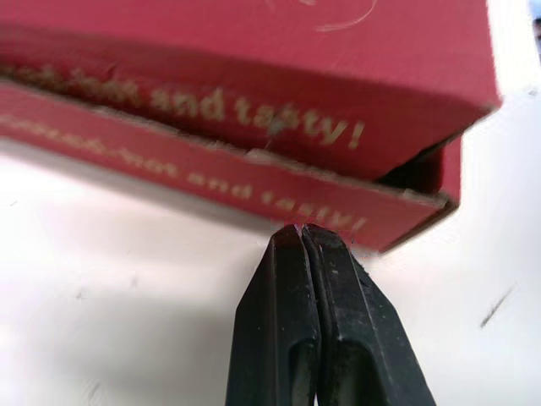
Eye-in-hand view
Compared with the point at <169, 128>, is the point at <315, 341> farther from the camera? Write 1 for yes and 0 for no. -> 0
What's the distance to the point at <309, 249> from the camera position? Give it in metres. Digits only. -> 0.076
Estimate depth: the point at <137, 293>. Give it in metres. Digits only. -> 0.113
From where the camera is, is the point at <509, 291> the more distant one compared to the point at <315, 79>? Write 1 for yes and 0 for no. -> 1
How far is the point at <189, 46> from where the picture was taken? Give it in metres. Digits only. -> 0.067
